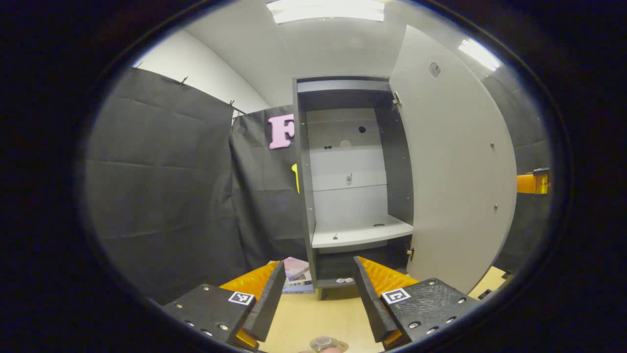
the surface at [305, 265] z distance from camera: 70.9 cm
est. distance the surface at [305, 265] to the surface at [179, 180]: 92.3 cm
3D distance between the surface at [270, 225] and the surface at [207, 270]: 63.1 cm
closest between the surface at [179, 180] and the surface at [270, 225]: the surface at [179, 180]
